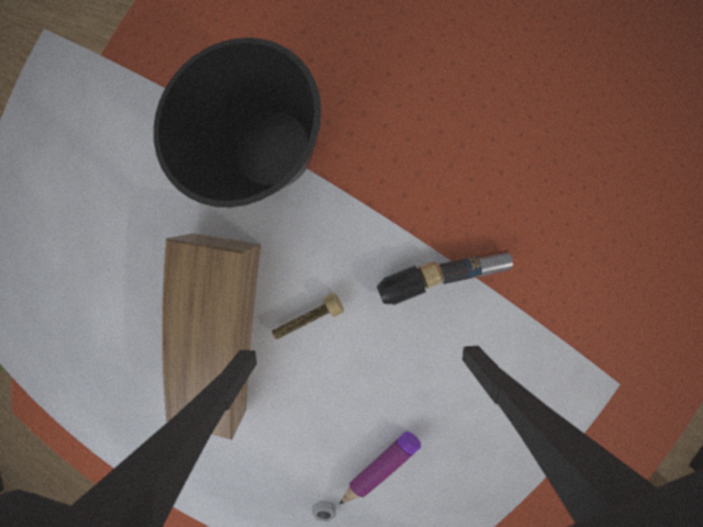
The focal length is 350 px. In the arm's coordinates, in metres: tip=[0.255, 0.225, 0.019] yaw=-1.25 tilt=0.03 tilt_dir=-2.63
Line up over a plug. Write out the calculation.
Plug: at (409, 283)
Spot straight below the gripper: (355, 302)
Gap right in the picture ~ 0.033 m
Gap up in the picture ~ 0.016 m
Picture right, in the arm's axes = (cos(yaw), sin(yaw)) = (cos(-1.25), sin(-1.25)) = (0.315, -0.949)
Picture up, in the arm's axes = (-sin(yaw), cos(yaw)) = (0.949, 0.315)
Move = gap right * picture right + gap up * picture up = 0.033 * (0.315, -0.949) + 0.016 * (0.949, 0.315) = (0.026, -0.026) m
Target = tip + move = (0.255, 0.225) + (0.026, -0.026) = (0.281, 0.199) m
Distance to move = sqrt(0.026**2 + (-0.026)**2) = 0.037 m
Already lined up (within 0.02 m)? 0.037 >= 0.02, so no
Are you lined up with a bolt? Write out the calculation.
Bolt: at (311, 315)
Spot straight below the gripper: (355, 302)
Gap right in the picture ~ -0.029 m
Gap up in the picture ~ -0.006 m
Picture right, in the arm's axes = (cos(yaw), sin(yaw)) = (cos(-1.25), sin(-1.25)) = (0.315, -0.949)
Picture up, in the arm's axes = (-sin(yaw), cos(yaw)) = (0.949, 0.315)
Move = gap right * picture right + gap up * picture up = -0.029 * (0.315, -0.949) + (-0.006) * (0.949, 0.315) = (-0.015, 0.026) m
Target = tip + move = (0.255, 0.225) + (-0.015, 0.026) = (0.240, 0.251) m
Distance to move = sqrt((-0.015)**2 + 0.026**2) = 0.030 m
Lined up (within 0.02 m)? 0.030 >= 0.02, so no
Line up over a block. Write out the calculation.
Block: at (205, 317)
Spot straight below the gripper: (355, 302)
Gap right in the picture ~ -0.090 m
Gap up in the picture ~ 0.002 m
Picture right, in the arm's axes = (cos(yaw), sin(yaw)) = (cos(-1.25), sin(-1.25)) = (0.315, -0.949)
Picture up, in the arm's axes = (-sin(yaw), cos(yaw)) = (0.949, 0.315)
Move = gap right * picture right + gap up * picture up = -0.090 * (0.315, -0.949) + 0.002 * (0.949, 0.315) = (-0.026, 0.086) m
Target = tip + move = (0.255, 0.225) + (-0.026, 0.086) = (0.229, 0.311) m
Distance to move = sqrt((-0.026)**2 + 0.086**2) = 0.090 m
Already lined up (within 0.02 m)? 0.090 >= 0.02, so no
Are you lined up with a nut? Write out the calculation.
Nut: at (324, 514)
Spot straight below the gripper: (355, 302)
Gap right in the picture ~ -0.031 m
Gap up in the picture ~ -0.209 m
Picture right, in the arm's axes = (cos(yaw), sin(yaw)) = (cos(-1.25), sin(-1.25)) = (0.315, -0.949)
Picture up, in the arm's axes = (-sin(yaw), cos(yaw)) = (0.949, 0.315)
Move = gap right * picture right + gap up * picture up = -0.031 * (0.315, -0.949) + (-0.209) * (0.949, 0.315) = (-0.208, -0.036) m
Target = tip + move = (0.255, 0.225) + (-0.208, -0.036) = (0.047, 0.189) m
Distance to move = sqrt((-0.208)**2 + (-0.036)**2) = 0.211 m
Lined up (within 0.02 m)? 0.211 >= 0.02, so no
